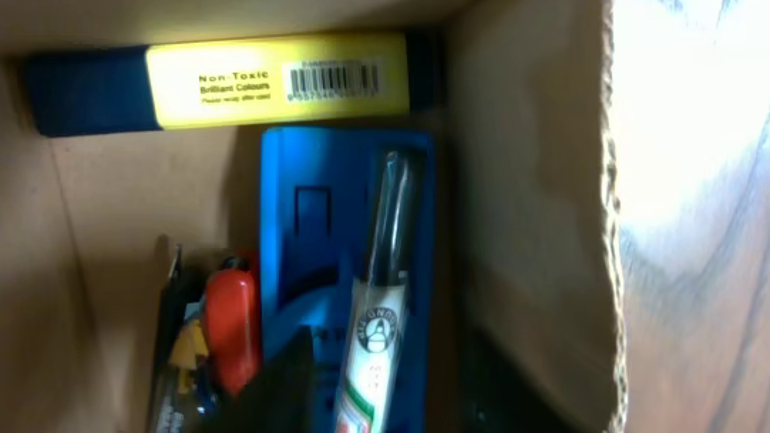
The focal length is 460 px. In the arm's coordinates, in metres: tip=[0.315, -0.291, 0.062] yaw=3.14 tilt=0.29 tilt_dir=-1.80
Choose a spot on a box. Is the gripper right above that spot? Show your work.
Box: at (54, 208)
Going straight down, the gripper lands at: (373, 292)
Offset right in the picture ≈ -0.102 m
Offset up in the picture ≈ 0.015 m
Picture right, in the arm's axes = (cos(yaw), sin(yaw)) = (cos(3.14), sin(3.14)) = (-1.000, 0.002)
Picture up, in the arm's axes = (-sin(yaw), cos(yaw)) = (-0.002, -1.000)
Move = offset right * picture right + offset up * picture up = -0.102 * (-1.000, 0.002) + 0.015 * (-0.002, -1.000) = (0.102, -0.015) m
Target = tip + move = (0.315, -0.291) + (0.102, -0.015) = (0.417, -0.306) m
Length of the move = sqrt(0.102^2 + (-0.015)^2) = 0.103 m
Lined up (within 0.02 m)? 0.103 >= 0.02, so no
